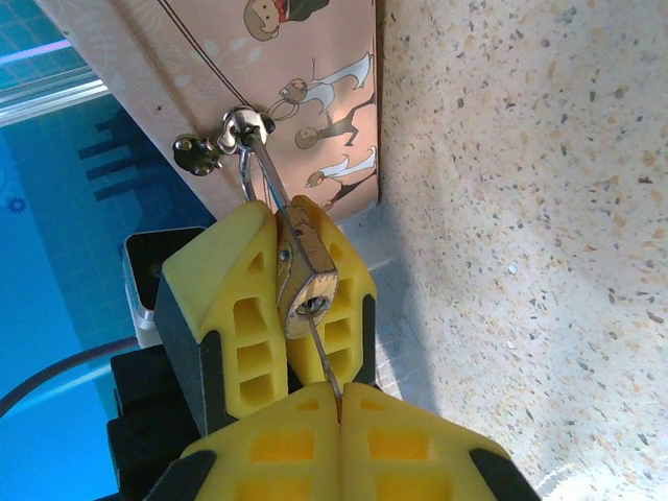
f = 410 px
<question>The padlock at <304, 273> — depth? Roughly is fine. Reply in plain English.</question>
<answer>Seen from the camera, the padlock at <304, 273> lies at a depth of 4 inches.</answer>
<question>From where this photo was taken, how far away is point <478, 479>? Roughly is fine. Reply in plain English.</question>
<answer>From the lens, point <478, 479> is about 2 inches away.</answer>
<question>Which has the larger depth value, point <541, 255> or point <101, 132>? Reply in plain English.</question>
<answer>Comparing how far point <541, 255> and point <101, 132> are from the camera, the farther is point <101, 132>.</answer>
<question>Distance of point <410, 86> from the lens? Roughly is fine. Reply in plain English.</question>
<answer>Point <410, 86> sits 7 inches from the camera.</answer>
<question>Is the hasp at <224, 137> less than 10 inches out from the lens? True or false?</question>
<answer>True.</answer>
